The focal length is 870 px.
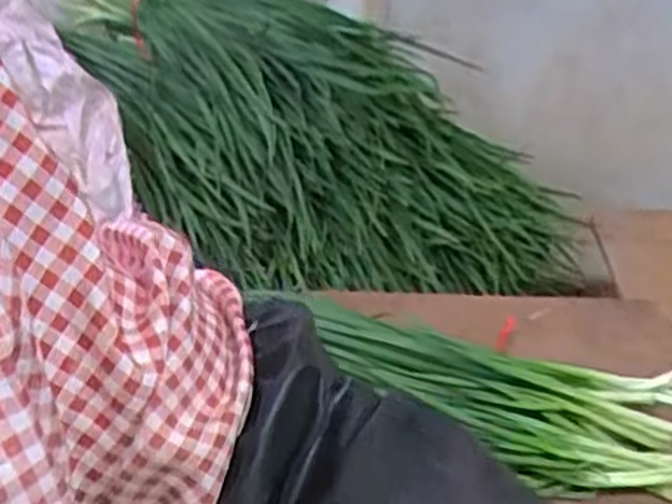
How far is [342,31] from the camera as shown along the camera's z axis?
958 mm

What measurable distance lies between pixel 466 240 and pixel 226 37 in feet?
1.101

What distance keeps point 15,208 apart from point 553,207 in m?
0.826

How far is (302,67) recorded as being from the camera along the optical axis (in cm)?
87.6

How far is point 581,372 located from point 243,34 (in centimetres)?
48.8

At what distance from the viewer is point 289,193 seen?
0.909 metres

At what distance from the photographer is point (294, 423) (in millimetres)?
288

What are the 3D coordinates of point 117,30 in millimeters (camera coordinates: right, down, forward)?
(-262, -265, 1038)

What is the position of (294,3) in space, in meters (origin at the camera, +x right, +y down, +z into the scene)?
(-0.047, -0.275, 0.965)

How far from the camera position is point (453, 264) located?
93.2cm

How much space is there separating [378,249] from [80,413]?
68.4 cm

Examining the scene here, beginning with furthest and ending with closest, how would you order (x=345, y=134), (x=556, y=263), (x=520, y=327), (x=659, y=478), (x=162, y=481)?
1. (x=556, y=263)
2. (x=345, y=134)
3. (x=520, y=327)
4. (x=659, y=478)
5. (x=162, y=481)

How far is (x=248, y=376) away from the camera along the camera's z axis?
11.76 inches

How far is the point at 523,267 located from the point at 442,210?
0.143 metres

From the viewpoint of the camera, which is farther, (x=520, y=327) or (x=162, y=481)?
(x=520, y=327)

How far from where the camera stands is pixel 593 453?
0.637 m

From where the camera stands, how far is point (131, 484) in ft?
0.910

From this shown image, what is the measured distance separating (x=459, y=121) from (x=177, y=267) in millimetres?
701

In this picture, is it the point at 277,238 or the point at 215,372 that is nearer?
the point at 215,372

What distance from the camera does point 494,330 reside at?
787mm

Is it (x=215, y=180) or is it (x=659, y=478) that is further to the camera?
(x=215, y=180)

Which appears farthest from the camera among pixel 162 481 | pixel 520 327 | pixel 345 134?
pixel 345 134

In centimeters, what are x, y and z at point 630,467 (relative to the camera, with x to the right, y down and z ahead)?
(21.2, 15.6, 62.5)
